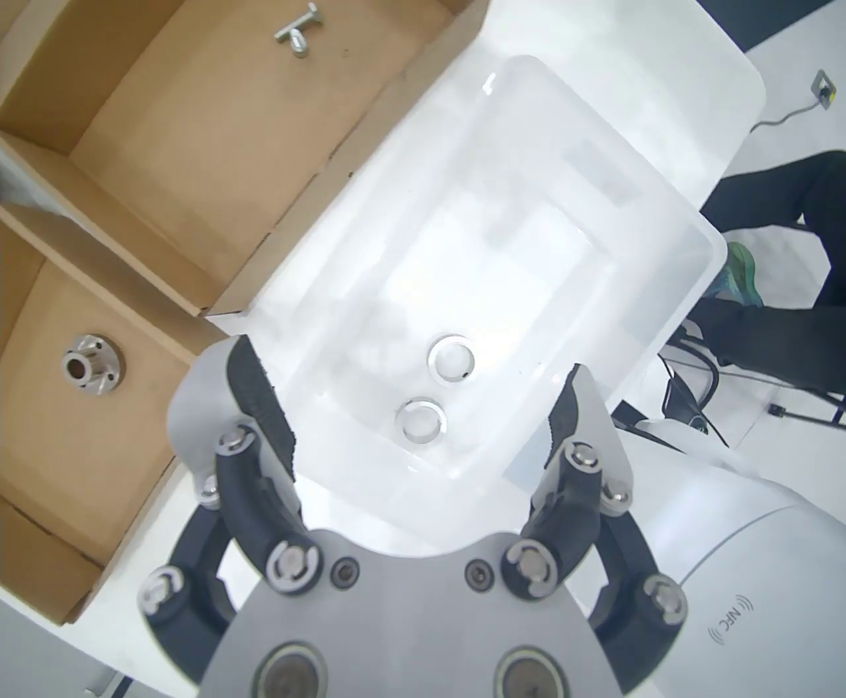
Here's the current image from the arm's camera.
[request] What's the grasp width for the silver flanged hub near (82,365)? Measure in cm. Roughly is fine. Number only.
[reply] 5
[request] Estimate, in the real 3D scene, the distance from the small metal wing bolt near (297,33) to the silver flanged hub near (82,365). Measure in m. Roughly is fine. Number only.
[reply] 0.33
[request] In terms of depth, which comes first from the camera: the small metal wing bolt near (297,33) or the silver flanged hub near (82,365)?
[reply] small metal wing bolt
